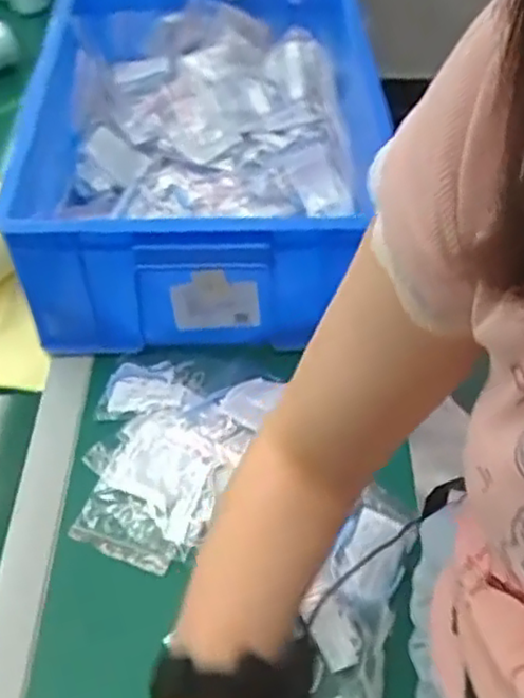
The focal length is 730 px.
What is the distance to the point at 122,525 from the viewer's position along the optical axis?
1.923 ft

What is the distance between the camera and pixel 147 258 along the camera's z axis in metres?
0.606

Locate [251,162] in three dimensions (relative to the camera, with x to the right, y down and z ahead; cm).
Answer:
(-1.2, -20.8, 82.5)

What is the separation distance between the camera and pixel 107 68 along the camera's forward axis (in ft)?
2.921

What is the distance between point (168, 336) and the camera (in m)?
0.708

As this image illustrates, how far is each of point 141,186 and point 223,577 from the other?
55.6 cm

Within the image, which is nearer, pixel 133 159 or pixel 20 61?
pixel 133 159

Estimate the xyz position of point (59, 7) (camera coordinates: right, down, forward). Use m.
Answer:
(-0.224, -0.377, 0.818)

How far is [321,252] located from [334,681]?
33.5 centimetres

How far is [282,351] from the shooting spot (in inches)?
28.06

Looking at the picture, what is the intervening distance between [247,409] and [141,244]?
0.552 feet

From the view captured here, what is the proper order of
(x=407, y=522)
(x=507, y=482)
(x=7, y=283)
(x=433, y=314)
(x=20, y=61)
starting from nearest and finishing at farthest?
(x=507, y=482) < (x=433, y=314) < (x=407, y=522) < (x=7, y=283) < (x=20, y=61)

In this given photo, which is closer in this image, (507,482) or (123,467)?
(507,482)

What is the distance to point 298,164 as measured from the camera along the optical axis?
80.6 cm

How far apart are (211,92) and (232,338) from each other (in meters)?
0.340

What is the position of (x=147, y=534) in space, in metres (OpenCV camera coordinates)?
(-0.092, 0.149, 0.577)

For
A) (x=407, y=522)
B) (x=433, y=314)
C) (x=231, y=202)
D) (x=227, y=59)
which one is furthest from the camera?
(x=227, y=59)

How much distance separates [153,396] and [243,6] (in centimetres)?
55.0

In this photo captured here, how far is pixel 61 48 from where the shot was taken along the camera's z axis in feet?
2.569

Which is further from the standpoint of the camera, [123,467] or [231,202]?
[231,202]

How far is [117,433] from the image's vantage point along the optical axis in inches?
25.31

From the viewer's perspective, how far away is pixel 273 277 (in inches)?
25.72

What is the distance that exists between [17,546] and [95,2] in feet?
2.114
